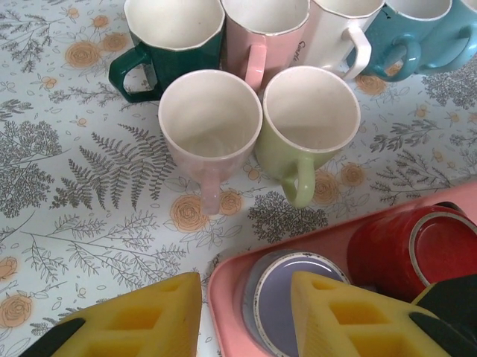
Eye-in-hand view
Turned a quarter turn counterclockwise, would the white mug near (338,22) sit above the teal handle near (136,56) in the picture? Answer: Yes
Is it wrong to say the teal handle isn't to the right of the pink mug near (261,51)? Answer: No
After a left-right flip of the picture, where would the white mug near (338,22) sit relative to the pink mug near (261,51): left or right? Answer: Left
